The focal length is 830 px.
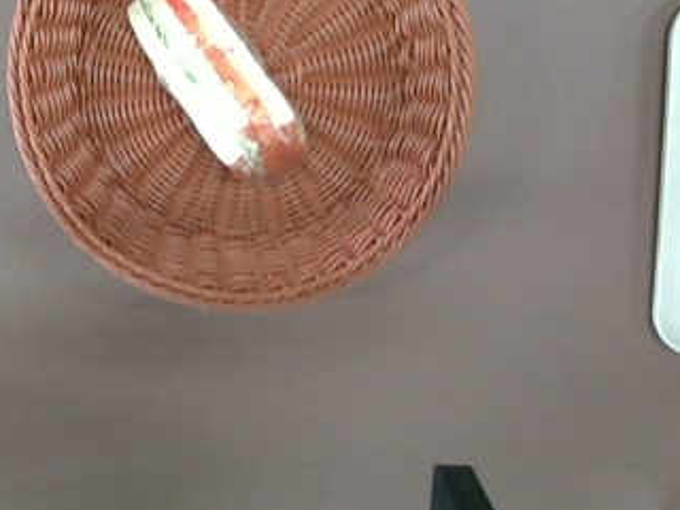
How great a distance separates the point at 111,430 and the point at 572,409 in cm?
35.5

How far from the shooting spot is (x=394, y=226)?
55.2cm

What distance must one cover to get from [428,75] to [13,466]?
16.80 inches

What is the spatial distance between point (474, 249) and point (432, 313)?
0.187ft

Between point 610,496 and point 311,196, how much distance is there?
346 mm

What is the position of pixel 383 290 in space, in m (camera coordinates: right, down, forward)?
(0.030, 0.025, 0.618)

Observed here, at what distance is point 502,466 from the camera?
0.67m

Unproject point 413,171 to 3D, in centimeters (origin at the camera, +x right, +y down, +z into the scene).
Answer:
(4.7, -5.6, 55.4)

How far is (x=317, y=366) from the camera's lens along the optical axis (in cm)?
62.9

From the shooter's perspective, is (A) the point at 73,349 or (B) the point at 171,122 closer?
(B) the point at 171,122

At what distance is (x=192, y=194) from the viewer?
568 millimetres

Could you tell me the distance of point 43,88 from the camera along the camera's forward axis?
1.671 ft

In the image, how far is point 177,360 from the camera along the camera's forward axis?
61.5 cm

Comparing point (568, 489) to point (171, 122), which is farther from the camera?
point (568, 489)

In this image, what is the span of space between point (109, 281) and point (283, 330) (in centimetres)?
13.4

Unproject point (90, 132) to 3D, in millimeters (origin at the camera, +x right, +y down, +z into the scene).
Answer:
(-171, -84, 547)

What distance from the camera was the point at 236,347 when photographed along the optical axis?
0.62m

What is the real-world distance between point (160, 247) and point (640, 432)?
1.312ft

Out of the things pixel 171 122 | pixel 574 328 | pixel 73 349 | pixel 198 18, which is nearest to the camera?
pixel 198 18

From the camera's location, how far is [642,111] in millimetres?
602

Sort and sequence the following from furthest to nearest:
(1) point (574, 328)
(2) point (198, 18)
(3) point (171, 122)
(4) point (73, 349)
(1) point (574, 328) > (4) point (73, 349) > (3) point (171, 122) > (2) point (198, 18)

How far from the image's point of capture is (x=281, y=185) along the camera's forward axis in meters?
0.57

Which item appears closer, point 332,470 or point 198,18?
point 198,18
